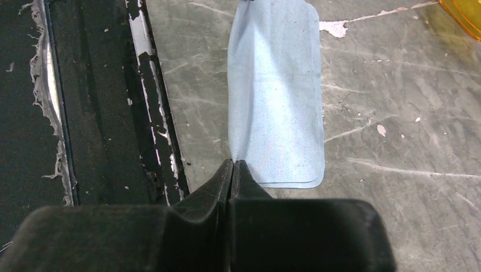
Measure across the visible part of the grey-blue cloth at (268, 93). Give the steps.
Real size ≈ 6.2 cm
Edges: (228, 94), (320, 93)
Size in the image = √((320 − 228)² + (94 − 93)²) = 92 px
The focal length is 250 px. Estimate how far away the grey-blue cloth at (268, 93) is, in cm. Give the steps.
Depth = focal length × real size / size in the image = 250 × 6.2 / 92 = 16.8 cm
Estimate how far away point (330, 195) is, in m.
0.156
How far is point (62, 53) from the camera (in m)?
0.158
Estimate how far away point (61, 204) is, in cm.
13.9
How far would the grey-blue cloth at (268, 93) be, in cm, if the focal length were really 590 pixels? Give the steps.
Depth = focal length × real size / size in the image = 590 × 6.2 / 92 = 39.8 cm
